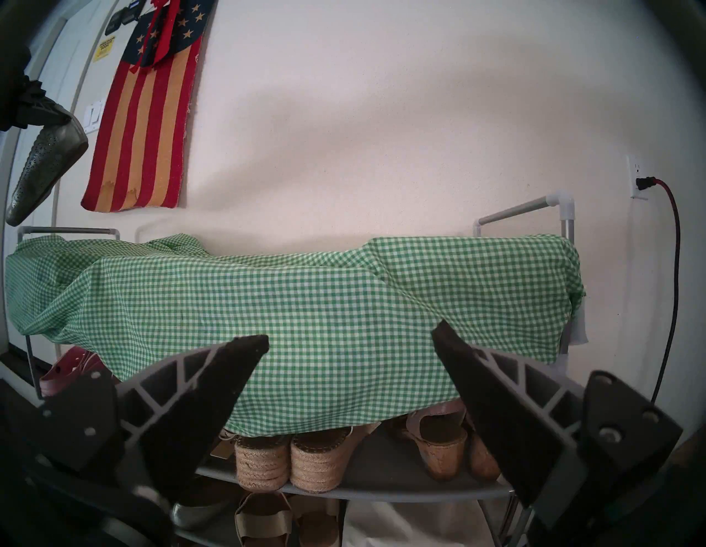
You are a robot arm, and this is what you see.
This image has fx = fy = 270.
[request] Range to the surface at (507,133) in cm?
[reply] 54.0 cm
[request] Where in the image do you see the shoe rack, and how far from the camera (in cm)?
[reply] (524,208), 33.4 cm
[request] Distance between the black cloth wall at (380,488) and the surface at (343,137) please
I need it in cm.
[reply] I can't tell, because I don't see any black cloth wall.
[request] Could you estimate how far the surface at (607,169) is from the camera in cm?
[reply] 51.2 cm
